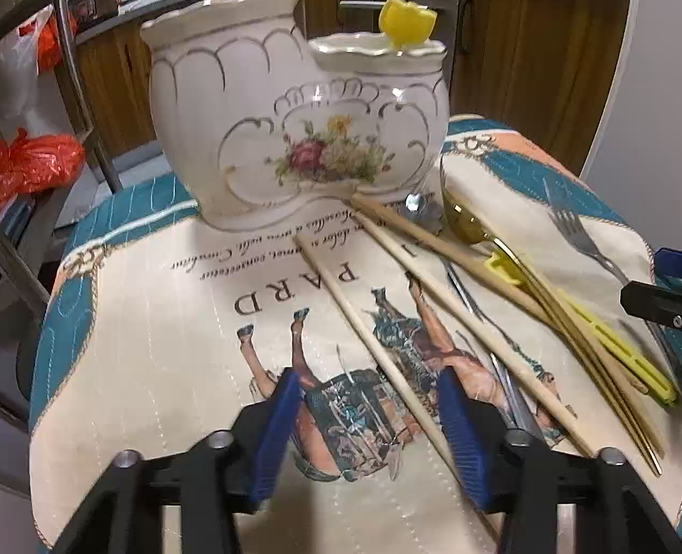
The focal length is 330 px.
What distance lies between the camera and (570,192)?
0.214 metres

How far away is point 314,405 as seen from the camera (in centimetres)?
12.1

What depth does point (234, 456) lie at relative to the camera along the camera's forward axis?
0.070 m

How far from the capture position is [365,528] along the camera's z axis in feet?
0.288

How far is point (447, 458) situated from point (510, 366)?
4.9cm

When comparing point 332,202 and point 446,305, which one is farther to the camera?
point 332,202

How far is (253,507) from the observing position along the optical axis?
60mm

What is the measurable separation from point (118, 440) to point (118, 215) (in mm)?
173

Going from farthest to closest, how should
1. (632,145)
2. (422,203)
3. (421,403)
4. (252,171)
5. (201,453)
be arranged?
1. (632,145)
2. (422,203)
3. (252,171)
4. (421,403)
5. (201,453)

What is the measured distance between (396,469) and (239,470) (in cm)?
6.1

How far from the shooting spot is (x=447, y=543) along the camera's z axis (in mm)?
81

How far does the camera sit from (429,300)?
0.151 meters

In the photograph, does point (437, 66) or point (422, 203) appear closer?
point (437, 66)

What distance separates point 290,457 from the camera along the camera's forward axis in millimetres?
108

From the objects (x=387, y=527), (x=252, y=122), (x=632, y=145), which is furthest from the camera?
(x=632, y=145)

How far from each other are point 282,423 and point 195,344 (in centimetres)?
7.0

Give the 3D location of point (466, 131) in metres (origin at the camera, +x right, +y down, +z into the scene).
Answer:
(0.114, -0.137, 0.272)

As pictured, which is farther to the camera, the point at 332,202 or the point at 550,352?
the point at 332,202

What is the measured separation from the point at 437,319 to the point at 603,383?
0.288 feet

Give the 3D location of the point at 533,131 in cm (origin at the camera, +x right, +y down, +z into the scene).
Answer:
(35.6, -28.3, 50.5)

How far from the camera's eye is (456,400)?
9.1 centimetres

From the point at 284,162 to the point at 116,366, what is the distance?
134 mm

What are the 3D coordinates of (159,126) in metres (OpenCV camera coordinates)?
(-0.094, -0.078, 0.140)
